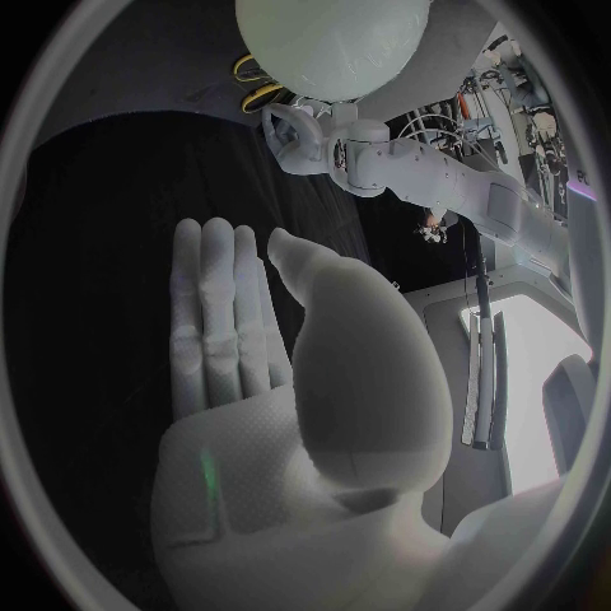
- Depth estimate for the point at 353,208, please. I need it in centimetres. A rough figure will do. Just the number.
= 226
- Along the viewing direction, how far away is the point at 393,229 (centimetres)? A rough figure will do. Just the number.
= 236
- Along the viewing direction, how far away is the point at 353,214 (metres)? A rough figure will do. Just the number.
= 2.18
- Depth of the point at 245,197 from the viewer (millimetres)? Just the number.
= 681
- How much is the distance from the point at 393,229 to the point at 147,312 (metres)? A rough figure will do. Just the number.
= 2.88
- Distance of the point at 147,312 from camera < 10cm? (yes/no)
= No
